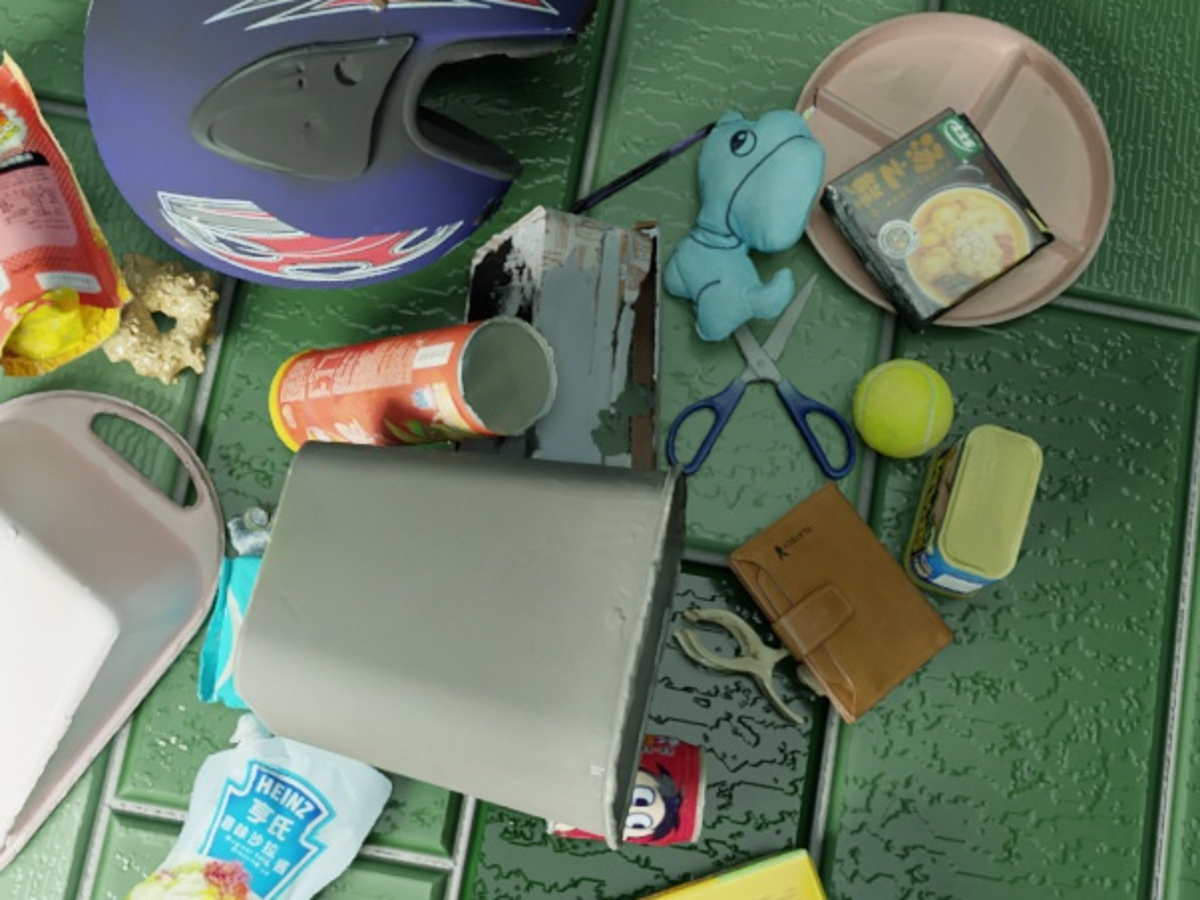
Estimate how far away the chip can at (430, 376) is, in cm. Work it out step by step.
Opposite edges: (270, 395), (556, 374)
Physical span parallel to the image plane ≈ 17.4 cm
Apparent span = sqrt((556 - 270)^2 + (395 - 374)^2) = 287 px
Focal length ≈ 1830 px
Distance = focal length * physical span / apparent span = 1830 * 17.4 / 287 = 110.9 cm
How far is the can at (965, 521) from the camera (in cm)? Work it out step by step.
Opposite edges: (997, 426), (951, 595)
Physical span parallel to the image plane ≈ 11.4 cm
Apparent span = sqrt((997 - 951)^2 + (595 - 426)^2) = 175 px
Distance = focal length * physical span / apparent span = 1830 * 11.4 / 175 = 119.2 cm
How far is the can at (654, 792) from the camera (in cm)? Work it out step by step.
Opposite edges: (551, 828), (701, 828)
Physical span parallel to the image plane ≈ 9.3 cm
Apparent span = 701 - 551 = 150 px
Distance = focal length * physical span / apparent span = 1830 * 9.3 / 150 = 113.5 cm
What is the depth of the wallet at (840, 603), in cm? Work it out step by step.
Opposite edges: (772, 522), (902, 682)
Physical span parallel to the image plane ≈ 13.3 cm
Apparent span = sqrt((902 - 772)^2 + (682 - 522)^2) = 206 px
Distance = focal length * physical span / apparent span = 1830 * 13.3 / 206 = 118.2 cm
